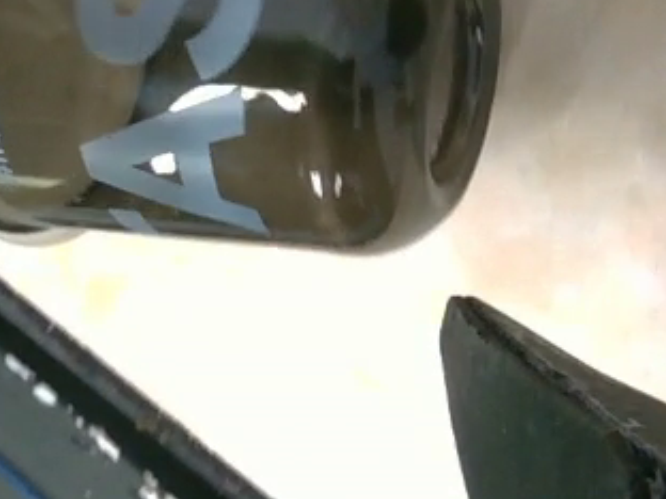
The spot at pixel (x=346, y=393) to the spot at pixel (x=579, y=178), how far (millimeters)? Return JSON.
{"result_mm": 94}
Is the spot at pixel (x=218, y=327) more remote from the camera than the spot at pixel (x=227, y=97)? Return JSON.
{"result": true}
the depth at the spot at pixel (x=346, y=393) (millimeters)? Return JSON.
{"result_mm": 253}
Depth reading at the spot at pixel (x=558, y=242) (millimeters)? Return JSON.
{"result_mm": 200}
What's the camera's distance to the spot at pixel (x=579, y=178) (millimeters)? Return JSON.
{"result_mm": 191}
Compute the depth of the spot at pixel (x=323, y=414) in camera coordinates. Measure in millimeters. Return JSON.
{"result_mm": 262}
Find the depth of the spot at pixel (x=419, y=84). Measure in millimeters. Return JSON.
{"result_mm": 146}
